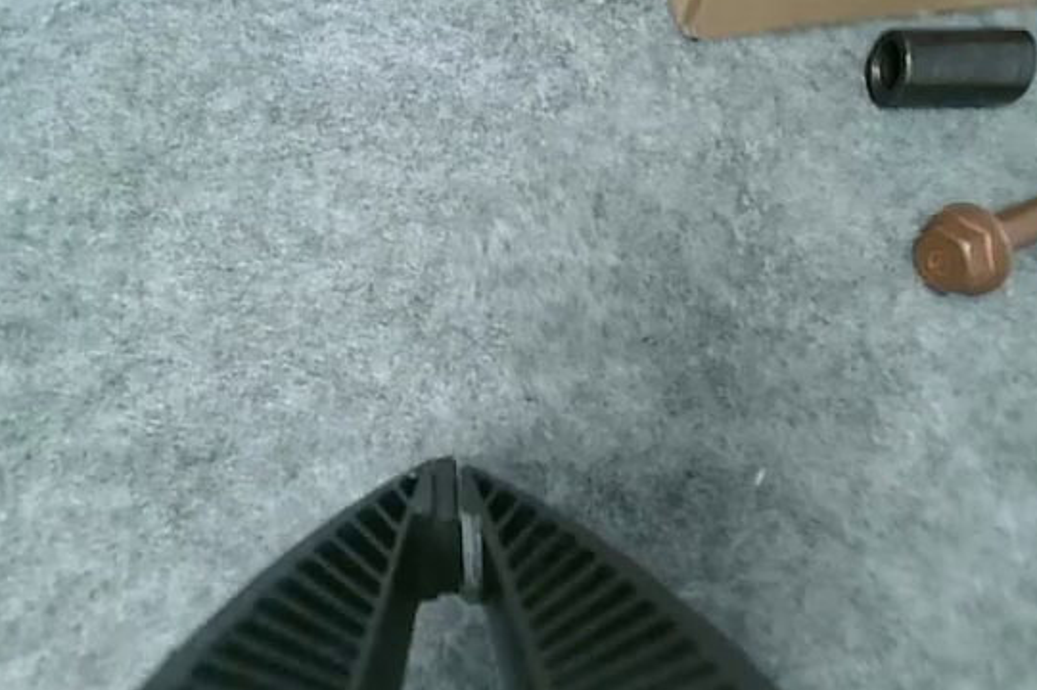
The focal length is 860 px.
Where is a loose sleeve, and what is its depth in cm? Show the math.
Pixel: (949, 69)
Edge pixels: (951, 29), (951, 108)
Apparent size = 108 - 29 = 79 px
Actual size ~ 1.8 cm
Depth = focal length * actual size / apparent size = 860 * 1.8 / 79 = 19.6 cm
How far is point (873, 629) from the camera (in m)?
0.16
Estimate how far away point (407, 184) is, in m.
0.19
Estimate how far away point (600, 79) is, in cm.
20.8
